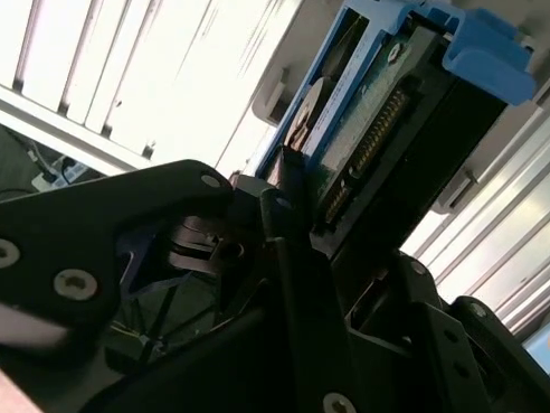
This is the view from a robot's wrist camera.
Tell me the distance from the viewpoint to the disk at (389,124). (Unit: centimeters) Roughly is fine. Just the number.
11
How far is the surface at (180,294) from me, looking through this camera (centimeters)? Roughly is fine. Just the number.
152
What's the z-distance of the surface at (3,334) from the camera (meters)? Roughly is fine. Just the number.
0.07
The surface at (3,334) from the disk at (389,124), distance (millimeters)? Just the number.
90
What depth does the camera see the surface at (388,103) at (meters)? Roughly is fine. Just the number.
0.11
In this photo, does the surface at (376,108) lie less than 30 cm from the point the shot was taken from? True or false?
true
